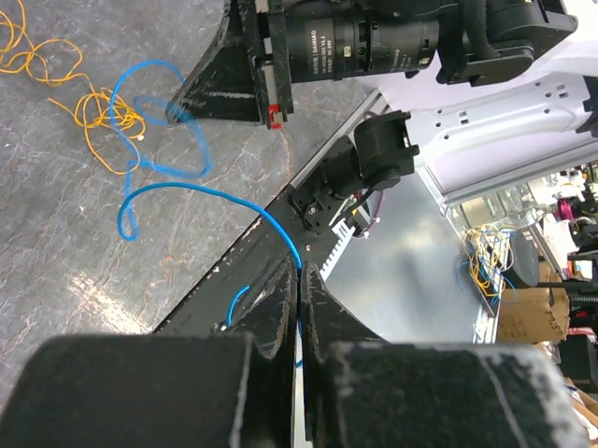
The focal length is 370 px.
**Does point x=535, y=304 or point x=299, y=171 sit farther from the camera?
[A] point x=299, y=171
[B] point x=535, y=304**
B

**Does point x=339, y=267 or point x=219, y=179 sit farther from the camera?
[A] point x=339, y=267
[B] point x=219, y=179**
A

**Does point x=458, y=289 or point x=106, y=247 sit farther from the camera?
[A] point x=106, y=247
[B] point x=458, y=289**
B

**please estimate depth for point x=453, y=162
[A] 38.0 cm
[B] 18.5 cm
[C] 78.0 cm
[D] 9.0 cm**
C

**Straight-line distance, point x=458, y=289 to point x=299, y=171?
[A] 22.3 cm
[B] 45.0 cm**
B

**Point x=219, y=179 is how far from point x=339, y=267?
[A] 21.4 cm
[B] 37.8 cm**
A

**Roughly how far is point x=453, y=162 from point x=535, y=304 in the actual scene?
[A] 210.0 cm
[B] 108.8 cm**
A

